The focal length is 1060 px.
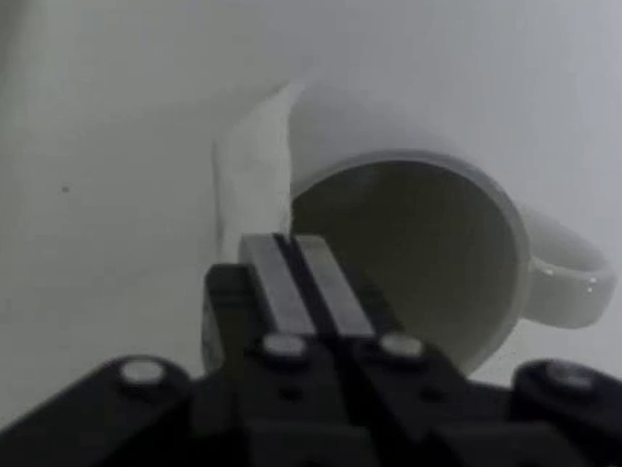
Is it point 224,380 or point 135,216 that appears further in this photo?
point 135,216

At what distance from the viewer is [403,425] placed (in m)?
0.121

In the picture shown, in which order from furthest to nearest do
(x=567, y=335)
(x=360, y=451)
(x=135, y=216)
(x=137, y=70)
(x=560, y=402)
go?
(x=567, y=335)
(x=135, y=216)
(x=137, y=70)
(x=560, y=402)
(x=360, y=451)

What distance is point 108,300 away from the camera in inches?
14.99

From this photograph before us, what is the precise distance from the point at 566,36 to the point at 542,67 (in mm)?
12

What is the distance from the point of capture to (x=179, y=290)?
383 millimetres

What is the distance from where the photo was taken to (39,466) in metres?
0.102

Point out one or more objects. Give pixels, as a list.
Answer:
- cup (435,234)
- bag (251,171)

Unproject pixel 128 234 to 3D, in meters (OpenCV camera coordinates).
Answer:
(-0.064, 0.000, 0.371)

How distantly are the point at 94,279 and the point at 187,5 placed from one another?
105 mm

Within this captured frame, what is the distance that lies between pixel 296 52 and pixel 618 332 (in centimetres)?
16.1

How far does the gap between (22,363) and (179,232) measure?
8.0 centimetres

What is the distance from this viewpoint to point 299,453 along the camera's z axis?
105 millimetres

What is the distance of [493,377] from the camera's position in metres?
0.413

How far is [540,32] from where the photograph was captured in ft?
1.178

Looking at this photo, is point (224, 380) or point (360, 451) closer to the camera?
point (360, 451)

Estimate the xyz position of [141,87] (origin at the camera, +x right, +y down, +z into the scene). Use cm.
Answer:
(-5.6, -4.9, 34.8)

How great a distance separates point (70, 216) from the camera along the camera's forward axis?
365mm
